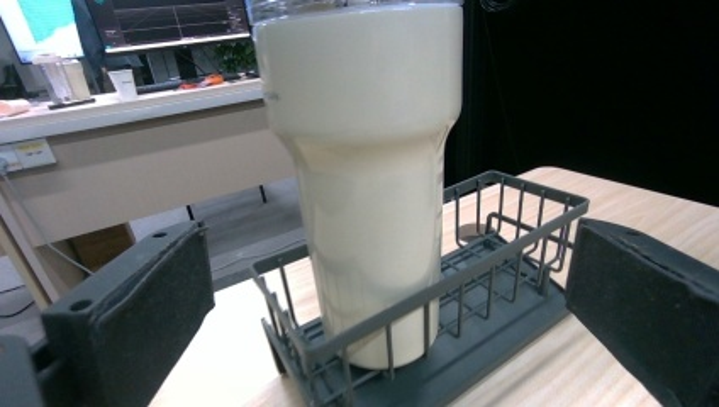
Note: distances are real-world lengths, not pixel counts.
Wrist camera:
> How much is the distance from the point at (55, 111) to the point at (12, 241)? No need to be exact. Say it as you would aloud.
Four hundred fifty millimetres.
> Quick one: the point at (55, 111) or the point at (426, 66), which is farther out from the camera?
The point at (55, 111).
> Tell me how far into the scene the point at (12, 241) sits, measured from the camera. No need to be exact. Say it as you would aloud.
One thousand one hundred ninety-four millimetres.
